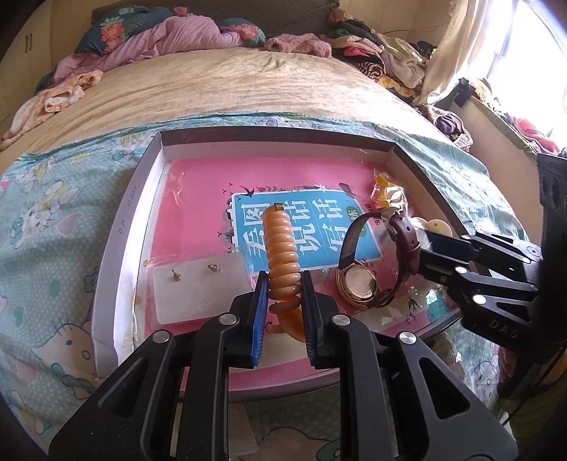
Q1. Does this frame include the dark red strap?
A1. Yes.

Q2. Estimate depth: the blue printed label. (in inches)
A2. 6.9 inches.

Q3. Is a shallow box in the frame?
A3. Yes.

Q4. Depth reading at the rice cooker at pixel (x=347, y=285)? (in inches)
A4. No rice cooker visible.

